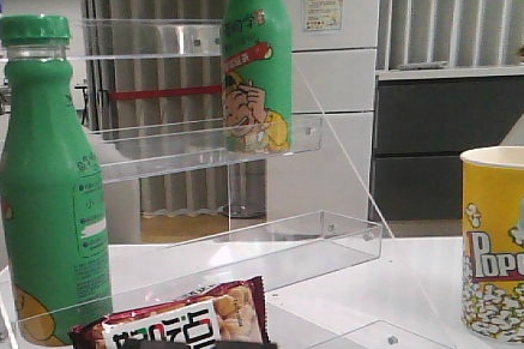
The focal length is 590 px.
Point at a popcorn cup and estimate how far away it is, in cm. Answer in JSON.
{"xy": [505, 266], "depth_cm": 55.3}
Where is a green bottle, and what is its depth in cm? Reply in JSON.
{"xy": [49, 173], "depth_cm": 35.5}
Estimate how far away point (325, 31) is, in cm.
325.0
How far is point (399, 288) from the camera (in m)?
0.732
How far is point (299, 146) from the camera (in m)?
0.563
